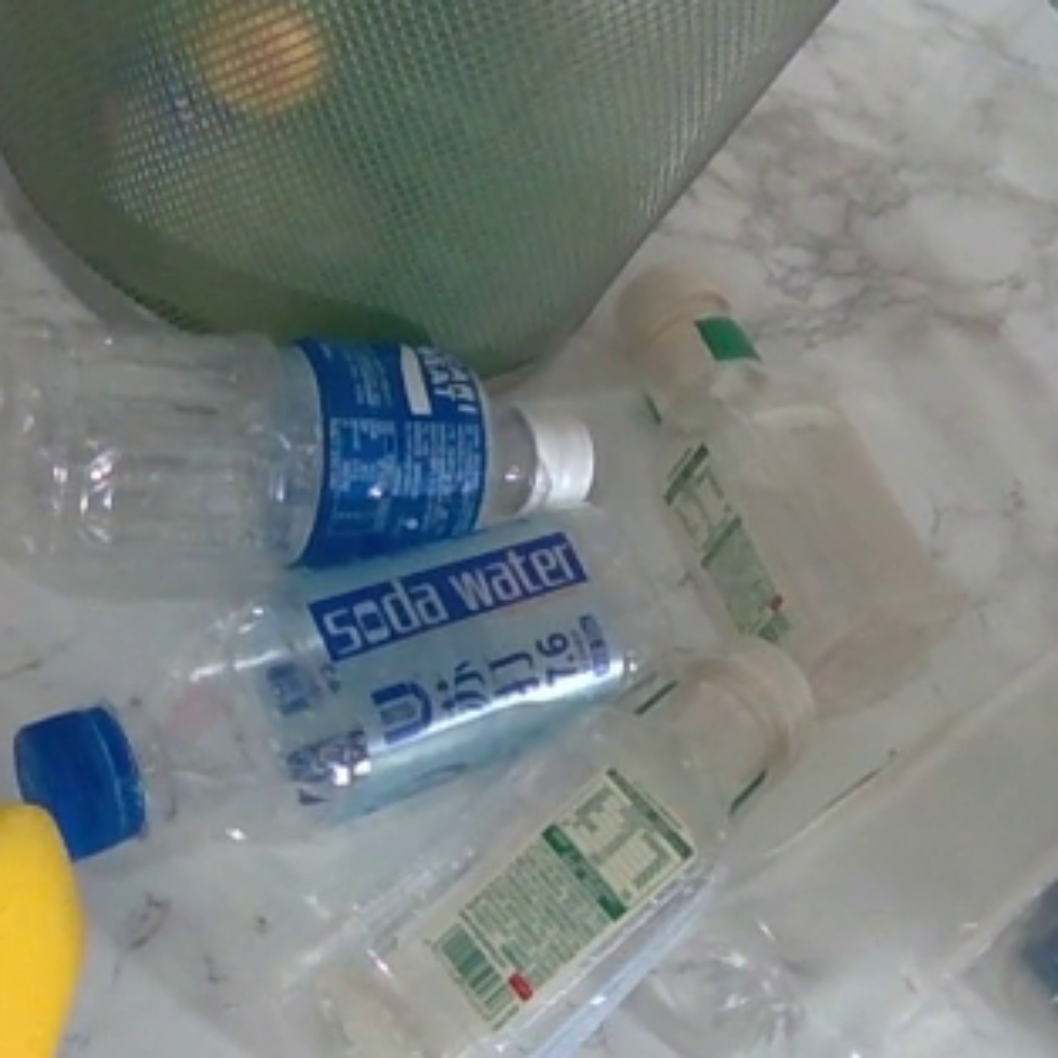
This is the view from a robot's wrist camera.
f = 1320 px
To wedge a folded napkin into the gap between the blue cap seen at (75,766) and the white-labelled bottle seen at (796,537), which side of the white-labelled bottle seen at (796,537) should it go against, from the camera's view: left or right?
left

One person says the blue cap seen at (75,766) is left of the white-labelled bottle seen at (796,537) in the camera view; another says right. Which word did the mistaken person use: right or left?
right

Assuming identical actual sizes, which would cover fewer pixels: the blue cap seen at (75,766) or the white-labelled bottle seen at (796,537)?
the white-labelled bottle

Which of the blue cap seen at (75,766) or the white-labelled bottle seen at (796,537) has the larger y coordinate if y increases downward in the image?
the blue cap

